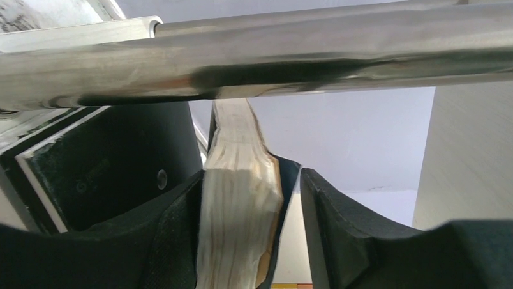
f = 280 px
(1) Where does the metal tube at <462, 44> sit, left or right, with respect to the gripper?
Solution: right
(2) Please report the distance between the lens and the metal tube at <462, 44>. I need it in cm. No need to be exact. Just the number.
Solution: 9
